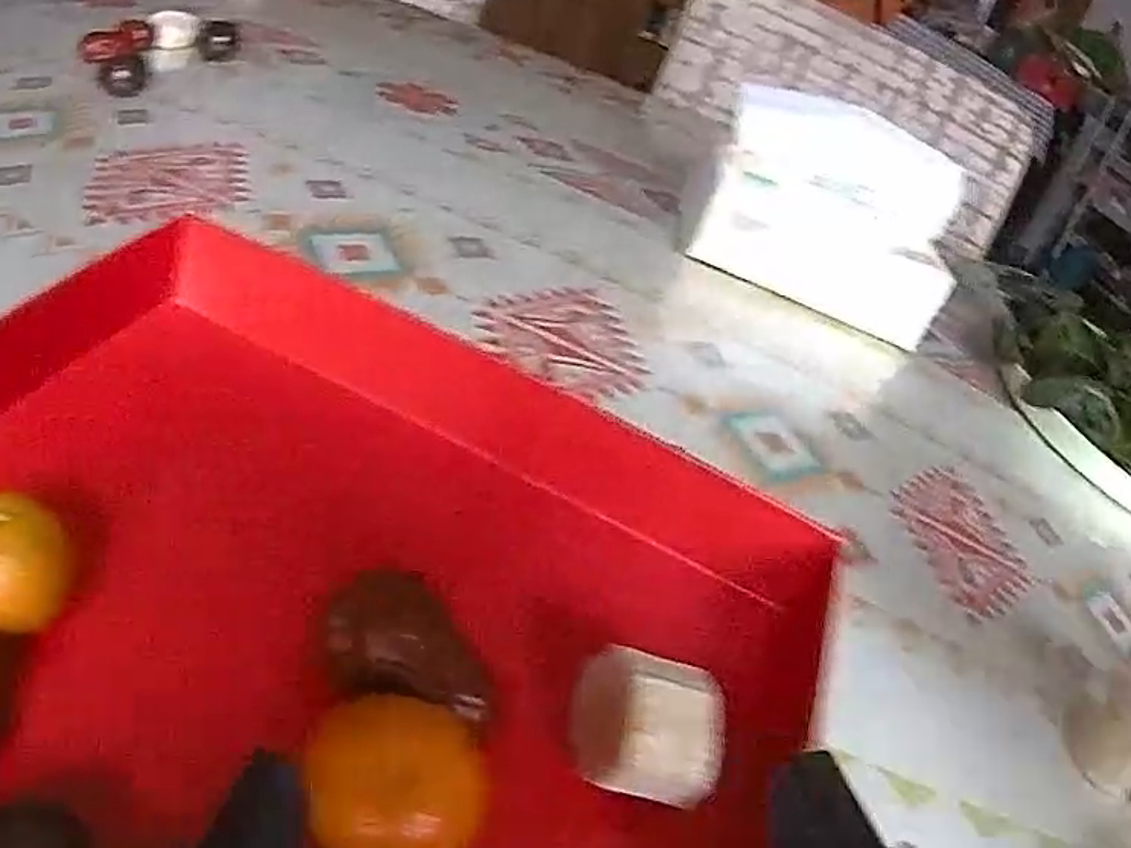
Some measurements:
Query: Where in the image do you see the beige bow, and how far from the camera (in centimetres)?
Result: No beige bow in view.
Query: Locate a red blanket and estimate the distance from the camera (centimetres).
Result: Not in frame.
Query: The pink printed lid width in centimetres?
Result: Pink printed lid not visible.
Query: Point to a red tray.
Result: x=244, y=367
